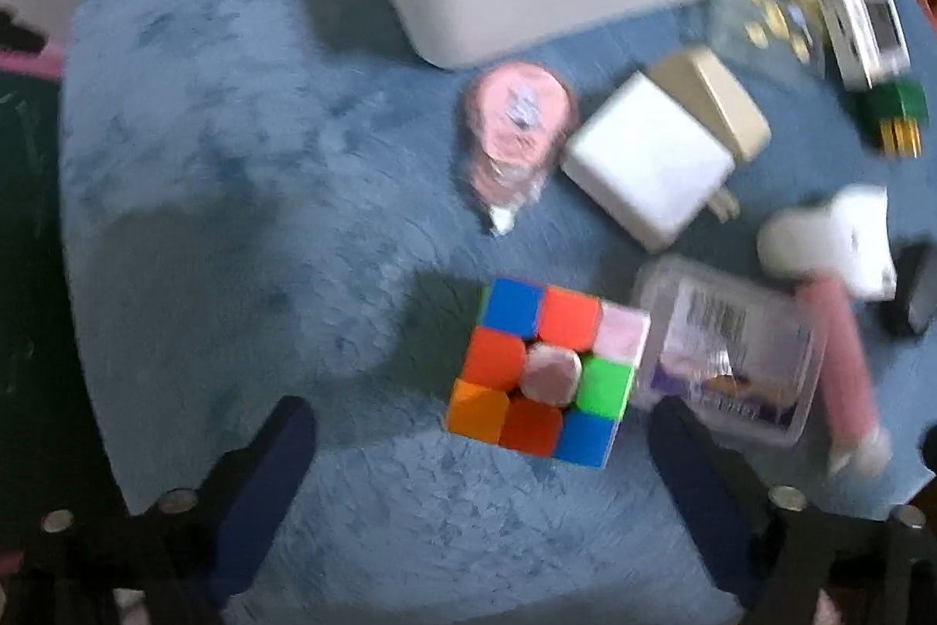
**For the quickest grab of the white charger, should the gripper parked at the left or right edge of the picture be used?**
right

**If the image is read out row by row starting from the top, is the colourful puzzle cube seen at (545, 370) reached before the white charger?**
no

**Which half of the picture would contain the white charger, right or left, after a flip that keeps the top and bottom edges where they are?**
left

